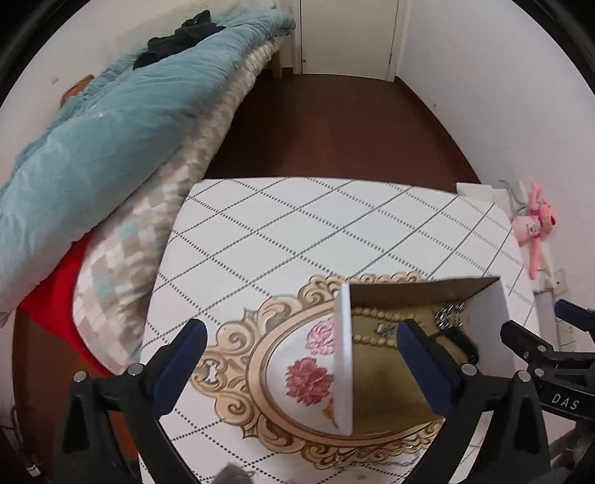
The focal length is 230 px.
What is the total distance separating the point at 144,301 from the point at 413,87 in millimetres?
2056

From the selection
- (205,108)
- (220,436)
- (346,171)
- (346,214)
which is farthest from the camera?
(346,171)

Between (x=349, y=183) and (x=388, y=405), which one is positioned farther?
(x=349, y=183)

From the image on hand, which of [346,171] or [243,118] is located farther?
[243,118]

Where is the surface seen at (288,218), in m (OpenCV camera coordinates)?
(-0.011, -0.030, 0.290)

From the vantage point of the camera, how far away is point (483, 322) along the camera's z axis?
18.3cm

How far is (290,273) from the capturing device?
0.251 metres

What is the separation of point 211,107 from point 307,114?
0.935m

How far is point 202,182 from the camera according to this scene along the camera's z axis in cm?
33.4

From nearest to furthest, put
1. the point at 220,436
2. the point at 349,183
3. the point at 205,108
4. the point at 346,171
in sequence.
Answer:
the point at 220,436
the point at 349,183
the point at 205,108
the point at 346,171

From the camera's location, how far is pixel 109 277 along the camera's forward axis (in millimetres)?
227

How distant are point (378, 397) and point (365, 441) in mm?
50

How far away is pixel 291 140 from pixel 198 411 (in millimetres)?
1149

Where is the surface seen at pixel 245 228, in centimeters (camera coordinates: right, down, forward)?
(-6.4, -1.7, 28.4)

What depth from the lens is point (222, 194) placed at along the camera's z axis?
1.033ft

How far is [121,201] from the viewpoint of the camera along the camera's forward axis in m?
0.269

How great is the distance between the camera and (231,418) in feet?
0.562

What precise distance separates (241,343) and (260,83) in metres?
1.988

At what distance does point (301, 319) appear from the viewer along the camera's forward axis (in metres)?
0.225

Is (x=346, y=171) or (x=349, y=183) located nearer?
(x=349, y=183)

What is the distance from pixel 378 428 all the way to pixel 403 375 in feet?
0.202

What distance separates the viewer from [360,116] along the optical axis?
1.238 m

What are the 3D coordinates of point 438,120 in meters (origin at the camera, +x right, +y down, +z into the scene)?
(0.908, -0.803, 1.136)
